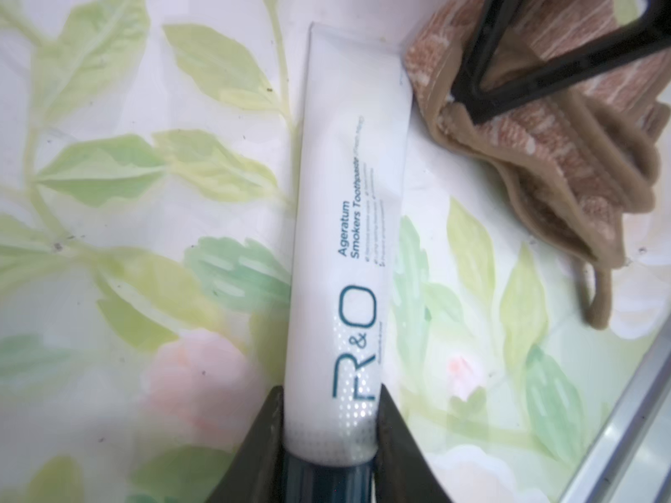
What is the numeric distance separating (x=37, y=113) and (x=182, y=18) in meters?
0.058

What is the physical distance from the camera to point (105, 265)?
88 millimetres

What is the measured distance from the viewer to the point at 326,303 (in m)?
0.090

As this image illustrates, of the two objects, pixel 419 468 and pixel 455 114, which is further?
pixel 455 114

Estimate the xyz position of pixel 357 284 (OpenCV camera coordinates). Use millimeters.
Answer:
(7, 10, 92)

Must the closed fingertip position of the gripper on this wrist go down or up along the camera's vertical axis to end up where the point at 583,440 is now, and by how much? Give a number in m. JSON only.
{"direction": "down", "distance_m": 0.027}

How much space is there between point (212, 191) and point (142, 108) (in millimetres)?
36

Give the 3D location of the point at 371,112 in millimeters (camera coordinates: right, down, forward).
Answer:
(14, -51, 109)

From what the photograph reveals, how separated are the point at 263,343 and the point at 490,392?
9.2cm

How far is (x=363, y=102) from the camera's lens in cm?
10.9

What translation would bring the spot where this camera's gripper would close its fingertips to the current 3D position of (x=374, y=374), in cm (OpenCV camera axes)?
(1.2, -1.5, -1.1)

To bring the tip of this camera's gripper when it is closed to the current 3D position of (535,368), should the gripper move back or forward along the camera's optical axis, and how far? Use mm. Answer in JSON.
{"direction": "forward", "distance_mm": 26}

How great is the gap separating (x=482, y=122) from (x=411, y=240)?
2.15 inches

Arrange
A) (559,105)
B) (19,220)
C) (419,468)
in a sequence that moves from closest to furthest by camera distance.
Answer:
(419,468), (19,220), (559,105)

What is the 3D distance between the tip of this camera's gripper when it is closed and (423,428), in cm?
3.7

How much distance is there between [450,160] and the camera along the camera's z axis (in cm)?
12.5

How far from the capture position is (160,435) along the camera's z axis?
8.5cm

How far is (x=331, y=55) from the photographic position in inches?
4.40

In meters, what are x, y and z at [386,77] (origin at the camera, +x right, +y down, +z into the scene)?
(0.021, -0.067, 0.114)

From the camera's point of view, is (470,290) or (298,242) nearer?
(298,242)

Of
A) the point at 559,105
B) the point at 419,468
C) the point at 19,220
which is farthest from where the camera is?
the point at 559,105

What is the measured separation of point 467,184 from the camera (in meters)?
0.125

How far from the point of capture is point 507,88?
0.348 ft

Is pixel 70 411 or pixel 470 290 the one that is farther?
pixel 470 290

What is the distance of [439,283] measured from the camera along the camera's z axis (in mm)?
115

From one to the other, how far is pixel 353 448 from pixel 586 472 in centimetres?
11.7

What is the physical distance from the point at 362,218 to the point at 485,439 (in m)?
0.094
